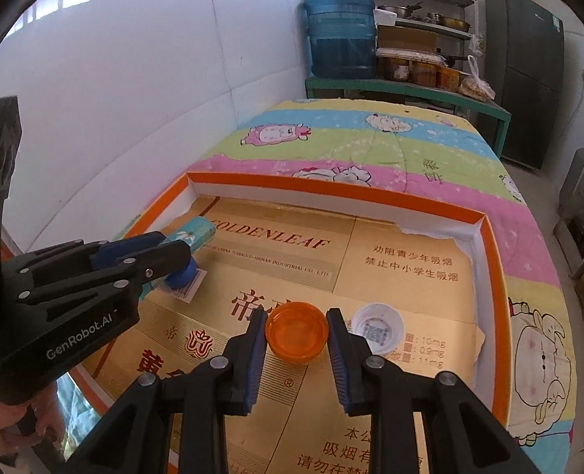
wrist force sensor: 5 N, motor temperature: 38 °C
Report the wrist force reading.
5 N
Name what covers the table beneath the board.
A colourful patterned cloth
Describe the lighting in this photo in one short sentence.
The scene is evenly lit with soft, bright light.
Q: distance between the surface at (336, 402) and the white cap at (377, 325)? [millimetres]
roughly 50 millimetres
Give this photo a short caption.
Robot gripper above a tabletop board
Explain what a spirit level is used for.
A spirit level shows whether a surface is perfectly horizontal or vertical.
